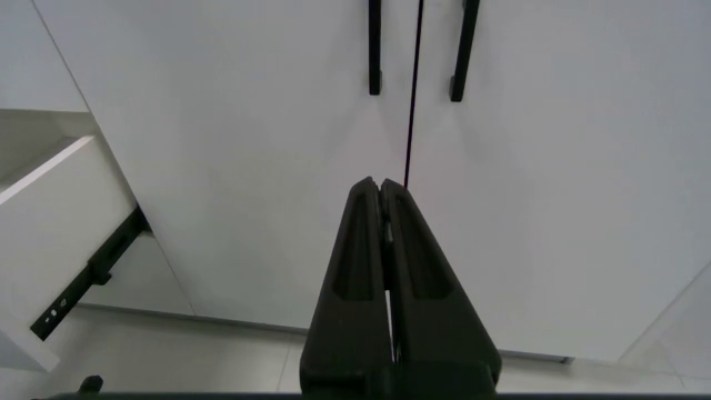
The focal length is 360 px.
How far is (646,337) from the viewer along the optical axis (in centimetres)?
53.5

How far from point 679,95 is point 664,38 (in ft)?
0.187

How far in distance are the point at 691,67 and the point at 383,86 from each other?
0.830 feet

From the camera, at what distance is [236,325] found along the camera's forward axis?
2.557 ft

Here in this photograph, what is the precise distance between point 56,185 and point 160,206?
119mm

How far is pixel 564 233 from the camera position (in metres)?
0.427

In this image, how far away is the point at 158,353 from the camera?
0.745m

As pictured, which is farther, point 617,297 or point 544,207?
point 617,297

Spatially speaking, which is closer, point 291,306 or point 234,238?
point 234,238

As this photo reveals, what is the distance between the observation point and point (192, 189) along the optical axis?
478 millimetres

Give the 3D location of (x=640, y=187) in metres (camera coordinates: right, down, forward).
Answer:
(0.296, -0.014, 0.375)

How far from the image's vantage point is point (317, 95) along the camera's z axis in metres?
0.362

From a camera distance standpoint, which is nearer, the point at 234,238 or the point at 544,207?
the point at 544,207

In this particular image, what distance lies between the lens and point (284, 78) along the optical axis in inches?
14.04

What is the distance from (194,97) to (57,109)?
0.628ft

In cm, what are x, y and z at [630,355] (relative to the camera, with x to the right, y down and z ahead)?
(43.2, 24.2, 56.9)

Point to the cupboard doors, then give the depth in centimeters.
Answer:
(533, 222), 42.4 centimeters

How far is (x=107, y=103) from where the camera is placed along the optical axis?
0.414 meters
